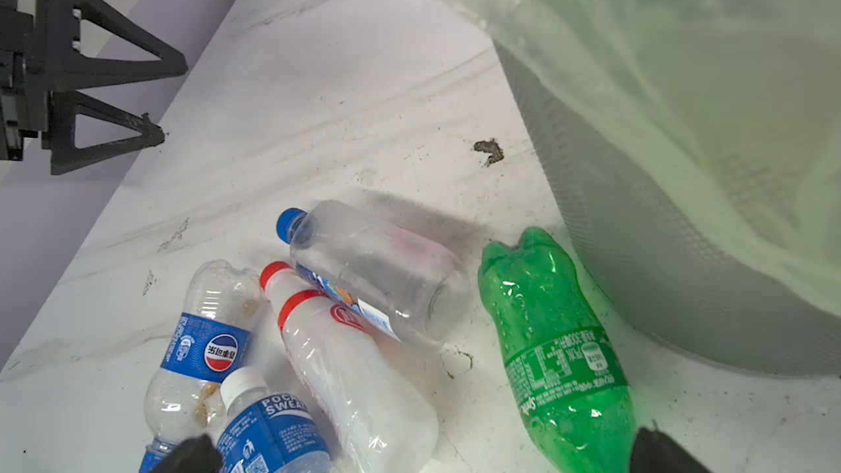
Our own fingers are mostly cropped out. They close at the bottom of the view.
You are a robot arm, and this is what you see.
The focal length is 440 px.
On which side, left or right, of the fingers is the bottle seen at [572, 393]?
Right.
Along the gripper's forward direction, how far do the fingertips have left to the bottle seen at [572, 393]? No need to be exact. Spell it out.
Ninety-seven millimetres.
